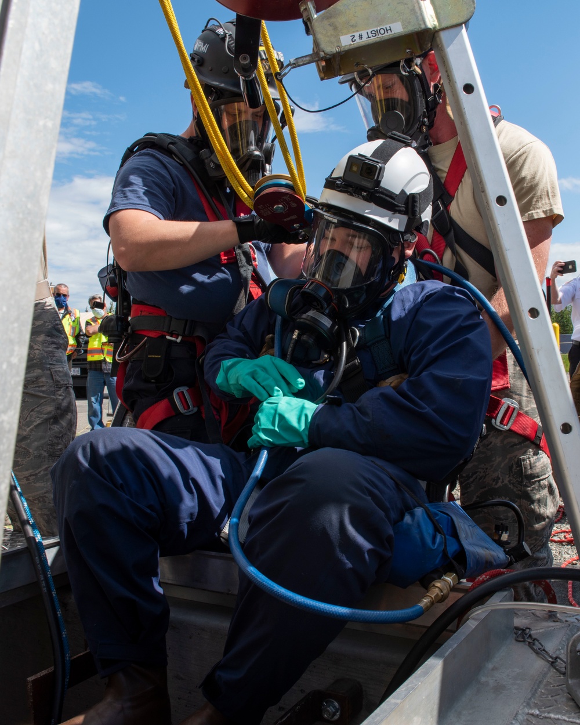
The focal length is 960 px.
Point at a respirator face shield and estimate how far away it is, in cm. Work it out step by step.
Position in the image: (350, 258)
Edge pixels: (318, 209), (374, 298)
Size in the image = √((374 − 318)² + (298 − 209)²) = 105 px
True size ≈ 17.2 cm
Depth = focal length × true size ÷ size in the image = 960 × 17.2 ÷ 105 = 157.3 cm
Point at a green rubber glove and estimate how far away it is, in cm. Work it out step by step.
Position in the image: (258, 377)
Edge pixels: (217, 376), (303, 380)
Size in the image = √((303 − 217)² + (380 − 376)²) = 86 px
True size ≈ 13.7 cm
Depth = focal length × true size ÷ size in the image = 960 × 13.7 ÷ 86 = 152.9 cm
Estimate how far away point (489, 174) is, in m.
1.193
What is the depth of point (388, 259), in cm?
156.1
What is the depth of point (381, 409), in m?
1.408
